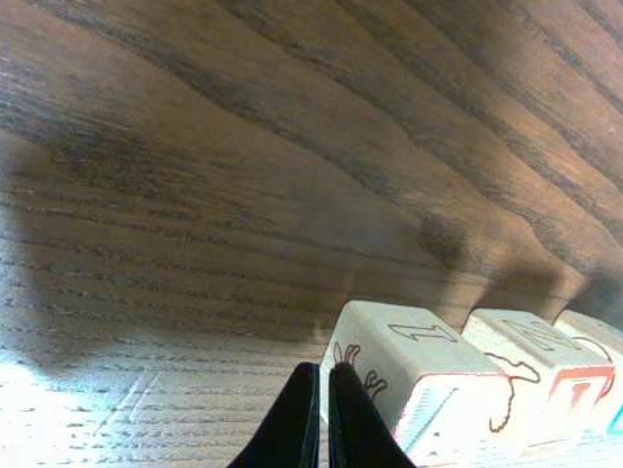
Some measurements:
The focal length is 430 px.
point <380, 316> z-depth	10.4 cm
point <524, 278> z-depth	13.6 cm
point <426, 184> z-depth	10.5 cm
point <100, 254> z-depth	7.9 cm
